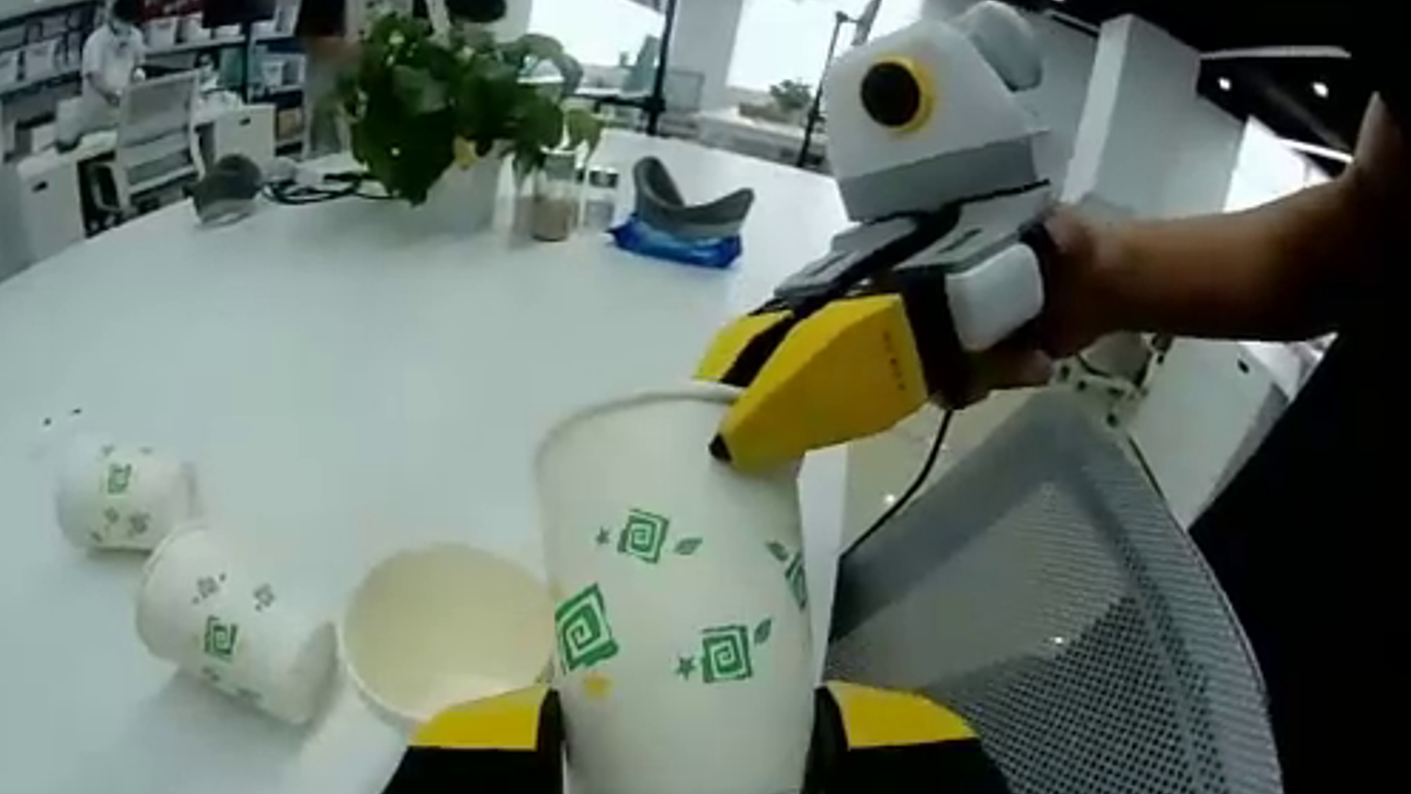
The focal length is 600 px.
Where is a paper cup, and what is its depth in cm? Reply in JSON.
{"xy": [678, 567], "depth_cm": 10.5}
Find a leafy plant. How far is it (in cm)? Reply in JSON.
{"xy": [430, 98], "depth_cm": 59.7}
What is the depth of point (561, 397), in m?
0.468
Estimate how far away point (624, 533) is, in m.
0.110
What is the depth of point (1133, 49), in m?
3.053
